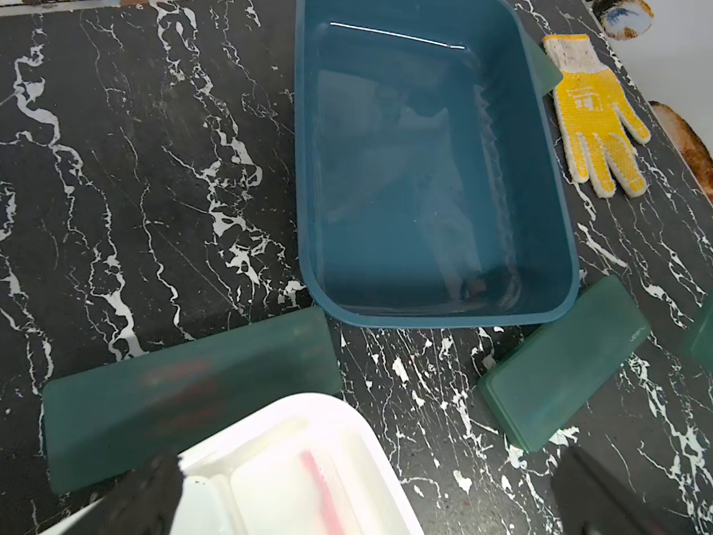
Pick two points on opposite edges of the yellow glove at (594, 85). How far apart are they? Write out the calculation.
Actual span ≈ 20.6 cm
Edges: (584, 34), (614, 175)
Span in the image = √((614 - 584)² + (175 - 34)²) = 144 px
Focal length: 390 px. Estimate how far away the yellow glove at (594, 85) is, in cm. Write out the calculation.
Depth = focal length · actual span / span in the image = 390 · 20.6 / 144 = 55.8 cm
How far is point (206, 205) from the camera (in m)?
0.344
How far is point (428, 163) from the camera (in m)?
0.417
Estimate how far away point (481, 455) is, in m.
0.342
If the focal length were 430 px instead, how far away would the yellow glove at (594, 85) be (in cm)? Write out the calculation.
Depth = focal length · actual span / span in the image = 430 · 20.6 / 144 = 61.5 cm
